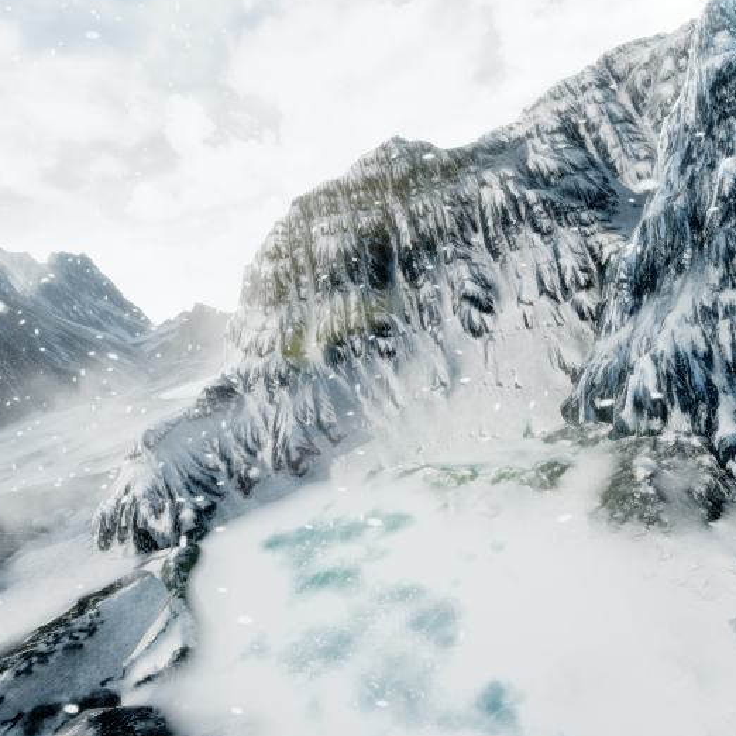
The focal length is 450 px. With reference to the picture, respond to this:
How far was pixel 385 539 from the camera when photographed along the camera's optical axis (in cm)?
491

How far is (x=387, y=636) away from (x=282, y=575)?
1453 mm

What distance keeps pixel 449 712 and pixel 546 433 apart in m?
3.70

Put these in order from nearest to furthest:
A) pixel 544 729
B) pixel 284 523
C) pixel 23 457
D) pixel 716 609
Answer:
1. pixel 544 729
2. pixel 716 609
3. pixel 284 523
4. pixel 23 457

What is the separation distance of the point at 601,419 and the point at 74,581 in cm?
668

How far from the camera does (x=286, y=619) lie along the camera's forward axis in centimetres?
408

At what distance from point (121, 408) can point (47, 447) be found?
348 centimetres

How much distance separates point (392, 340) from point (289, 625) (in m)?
5.13

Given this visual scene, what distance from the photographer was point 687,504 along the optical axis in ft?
12.4

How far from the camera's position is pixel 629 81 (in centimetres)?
1059

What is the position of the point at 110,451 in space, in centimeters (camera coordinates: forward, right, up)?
(1077, -641, -209)

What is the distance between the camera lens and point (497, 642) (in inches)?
131

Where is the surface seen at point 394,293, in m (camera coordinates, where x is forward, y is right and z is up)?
(8.67, 0.47, 1.40)

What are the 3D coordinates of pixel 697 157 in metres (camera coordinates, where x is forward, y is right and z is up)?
(6.52, 4.47, 2.87)

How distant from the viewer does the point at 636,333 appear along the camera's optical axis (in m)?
5.82

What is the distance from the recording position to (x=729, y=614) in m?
3.01

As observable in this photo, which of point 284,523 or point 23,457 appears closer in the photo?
point 284,523

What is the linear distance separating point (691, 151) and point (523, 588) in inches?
256

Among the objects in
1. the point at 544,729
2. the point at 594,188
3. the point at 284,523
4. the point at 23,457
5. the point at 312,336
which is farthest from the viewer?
the point at 23,457

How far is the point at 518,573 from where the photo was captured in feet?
12.9

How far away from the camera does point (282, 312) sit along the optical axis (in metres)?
8.83

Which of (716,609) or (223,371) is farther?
(223,371)

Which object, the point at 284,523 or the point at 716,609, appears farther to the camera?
the point at 284,523
